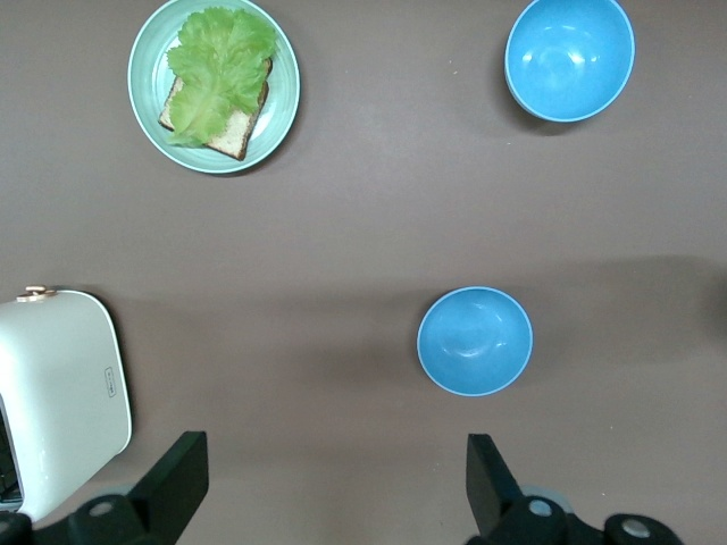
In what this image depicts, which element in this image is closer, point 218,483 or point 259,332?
point 259,332

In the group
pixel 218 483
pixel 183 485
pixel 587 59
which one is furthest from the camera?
pixel 218 483

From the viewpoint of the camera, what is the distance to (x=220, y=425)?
59.5 cm

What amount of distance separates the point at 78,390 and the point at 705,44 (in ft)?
2.656

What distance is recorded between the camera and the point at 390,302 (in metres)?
0.559

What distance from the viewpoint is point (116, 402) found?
1.817ft

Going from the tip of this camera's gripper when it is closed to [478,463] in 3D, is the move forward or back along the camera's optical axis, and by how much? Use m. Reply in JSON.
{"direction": "back", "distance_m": 0.034}

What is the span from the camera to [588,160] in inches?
20.59

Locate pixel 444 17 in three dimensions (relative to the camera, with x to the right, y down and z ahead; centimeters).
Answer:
(8.9, -29.9, 50.2)

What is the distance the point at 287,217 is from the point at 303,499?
1.275 ft

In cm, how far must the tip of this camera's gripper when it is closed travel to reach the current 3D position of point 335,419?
44.4

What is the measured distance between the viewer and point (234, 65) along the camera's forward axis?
0.485m

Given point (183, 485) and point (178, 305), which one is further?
point (178, 305)

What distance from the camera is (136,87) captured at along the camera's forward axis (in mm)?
509

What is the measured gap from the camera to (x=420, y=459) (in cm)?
59.4

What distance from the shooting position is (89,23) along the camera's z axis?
0.515 m

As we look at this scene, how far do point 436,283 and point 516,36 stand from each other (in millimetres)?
290

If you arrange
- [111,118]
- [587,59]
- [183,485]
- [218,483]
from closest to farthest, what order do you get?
[183,485] < [587,59] < [111,118] < [218,483]

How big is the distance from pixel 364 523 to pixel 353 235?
1.324 feet

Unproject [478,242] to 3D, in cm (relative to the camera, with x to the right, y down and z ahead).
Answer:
(13.8, -4.3, 54.4)

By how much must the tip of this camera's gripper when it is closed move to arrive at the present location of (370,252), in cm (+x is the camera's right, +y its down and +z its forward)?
(1.5, -9.3, 38.6)

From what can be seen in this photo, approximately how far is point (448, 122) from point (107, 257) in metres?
0.460

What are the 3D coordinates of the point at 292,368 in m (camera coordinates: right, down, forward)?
(-0.098, 0.120, 0.578)

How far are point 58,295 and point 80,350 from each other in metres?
0.088

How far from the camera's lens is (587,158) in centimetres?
52.3

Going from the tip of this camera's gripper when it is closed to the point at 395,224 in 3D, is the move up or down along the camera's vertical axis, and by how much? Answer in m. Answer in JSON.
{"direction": "up", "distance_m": 0.128}
